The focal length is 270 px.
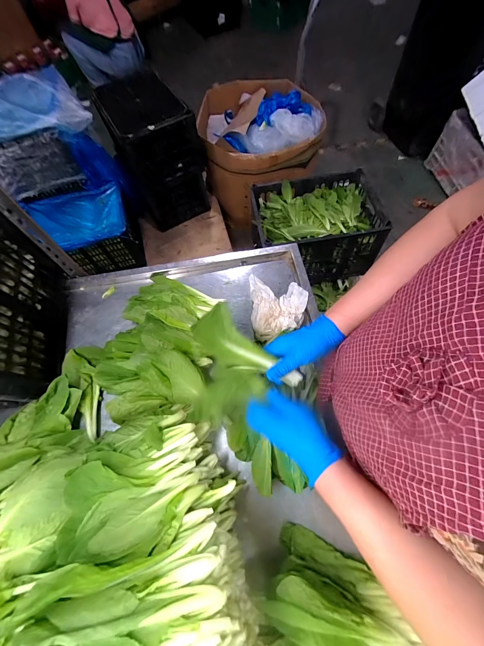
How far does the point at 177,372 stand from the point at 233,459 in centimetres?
18.8

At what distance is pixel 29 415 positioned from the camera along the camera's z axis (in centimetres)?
47.3

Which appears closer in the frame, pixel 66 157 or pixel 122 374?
pixel 122 374

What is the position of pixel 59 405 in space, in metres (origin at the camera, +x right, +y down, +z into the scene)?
(-0.335, 0.152, 0.494)

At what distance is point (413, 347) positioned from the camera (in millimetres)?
250

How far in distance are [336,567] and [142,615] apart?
0.958 feet

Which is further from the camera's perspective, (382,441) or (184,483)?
(184,483)

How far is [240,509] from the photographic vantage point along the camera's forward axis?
46.8 centimetres

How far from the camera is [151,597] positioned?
0.891ft

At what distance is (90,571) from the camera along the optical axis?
0.901ft

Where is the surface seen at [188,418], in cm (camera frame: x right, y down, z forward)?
(-9.4, 16.7, 46.9)

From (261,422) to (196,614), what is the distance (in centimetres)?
20.3

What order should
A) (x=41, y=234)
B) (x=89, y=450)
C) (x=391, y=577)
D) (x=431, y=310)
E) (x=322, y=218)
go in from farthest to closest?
(x=322, y=218) > (x=41, y=234) > (x=89, y=450) > (x=391, y=577) > (x=431, y=310)

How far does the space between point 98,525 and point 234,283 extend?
47.9 centimetres

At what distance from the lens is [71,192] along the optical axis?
1196mm

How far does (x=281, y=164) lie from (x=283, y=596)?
1438 millimetres

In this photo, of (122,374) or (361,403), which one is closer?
(361,403)

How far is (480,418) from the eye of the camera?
182 millimetres

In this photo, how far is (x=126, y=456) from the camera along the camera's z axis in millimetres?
404

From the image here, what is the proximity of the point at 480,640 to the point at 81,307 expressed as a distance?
0.741 m

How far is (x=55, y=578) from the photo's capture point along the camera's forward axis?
0.888 feet

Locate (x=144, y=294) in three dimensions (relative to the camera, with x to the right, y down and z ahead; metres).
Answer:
(-0.208, -0.060, 0.573)

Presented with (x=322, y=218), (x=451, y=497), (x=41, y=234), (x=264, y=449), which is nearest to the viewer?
(x=451, y=497)
